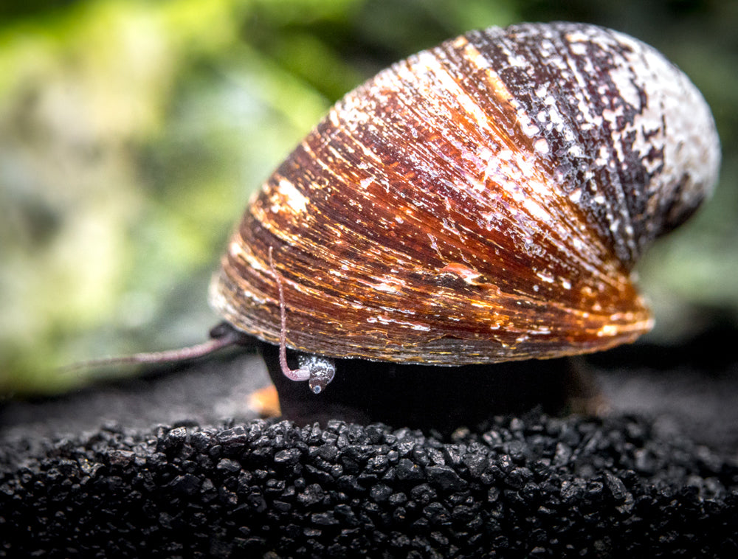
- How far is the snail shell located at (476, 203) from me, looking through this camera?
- Maybe 1.2 inches.
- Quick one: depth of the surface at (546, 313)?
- Around 1.2 inches.
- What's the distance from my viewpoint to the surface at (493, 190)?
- The camera is 1.2 inches from the surface at (493, 190).
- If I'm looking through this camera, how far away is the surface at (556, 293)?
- Estimated at 1.2 inches.
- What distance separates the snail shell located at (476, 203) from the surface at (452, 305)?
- About 0.2 inches apart.
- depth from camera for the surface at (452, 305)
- 1.2 inches or so.
